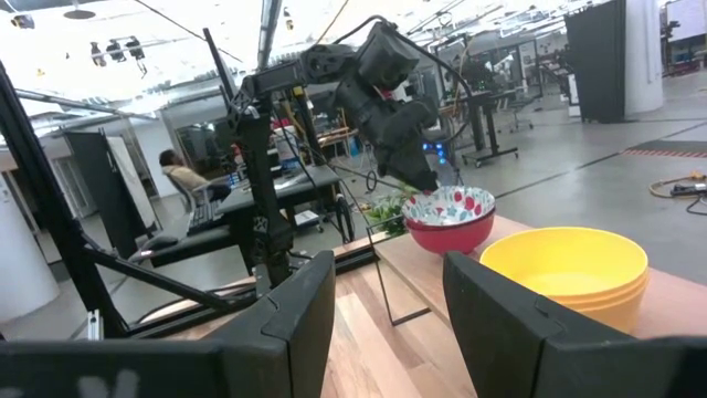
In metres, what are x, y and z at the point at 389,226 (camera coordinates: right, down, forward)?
(0.078, 0.056, 0.806)

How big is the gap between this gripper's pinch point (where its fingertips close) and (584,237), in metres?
0.290

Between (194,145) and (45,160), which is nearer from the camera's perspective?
(45,160)

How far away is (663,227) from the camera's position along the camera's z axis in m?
2.375

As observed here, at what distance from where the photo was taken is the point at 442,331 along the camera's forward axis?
1.834ft

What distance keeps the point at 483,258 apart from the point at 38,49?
536.7cm

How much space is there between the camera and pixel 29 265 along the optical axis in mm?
3530

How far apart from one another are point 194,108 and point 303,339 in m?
5.427

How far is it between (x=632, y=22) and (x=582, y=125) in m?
1.440

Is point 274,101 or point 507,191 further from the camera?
point 507,191

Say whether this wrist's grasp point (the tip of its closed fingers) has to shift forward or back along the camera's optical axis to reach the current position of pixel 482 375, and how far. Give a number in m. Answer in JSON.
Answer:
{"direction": "back", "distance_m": 0.028}

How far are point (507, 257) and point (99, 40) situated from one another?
208.68 inches

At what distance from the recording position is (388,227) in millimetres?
806

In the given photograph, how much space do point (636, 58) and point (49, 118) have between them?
25.203ft

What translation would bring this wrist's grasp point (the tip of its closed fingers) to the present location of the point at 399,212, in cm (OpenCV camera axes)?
(9.1, 0.8, 71.0)

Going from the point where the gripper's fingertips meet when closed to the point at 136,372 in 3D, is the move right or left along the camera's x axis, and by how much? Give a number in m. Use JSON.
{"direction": "left", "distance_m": 0.033}

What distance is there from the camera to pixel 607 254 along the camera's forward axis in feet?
0.992

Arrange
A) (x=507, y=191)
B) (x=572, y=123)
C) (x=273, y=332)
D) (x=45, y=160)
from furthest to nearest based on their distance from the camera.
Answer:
(x=572, y=123)
(x=507, y=191)
(x=45, y=160)
(x=273, y=332)

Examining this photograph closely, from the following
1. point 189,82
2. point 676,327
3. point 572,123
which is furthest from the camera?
point 572,123

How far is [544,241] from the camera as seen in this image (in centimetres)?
34.1

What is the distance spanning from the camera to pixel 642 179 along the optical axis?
3.213 meters

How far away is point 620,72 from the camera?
4.957 meters

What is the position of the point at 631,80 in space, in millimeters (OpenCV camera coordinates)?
(3901, -1705, 5003)

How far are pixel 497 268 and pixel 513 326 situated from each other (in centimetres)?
28.1

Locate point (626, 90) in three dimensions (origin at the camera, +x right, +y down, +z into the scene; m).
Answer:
(3.882, -1.582, 5.059)

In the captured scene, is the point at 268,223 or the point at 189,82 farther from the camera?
the point at 189,82

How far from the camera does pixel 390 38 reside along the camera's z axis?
481mm
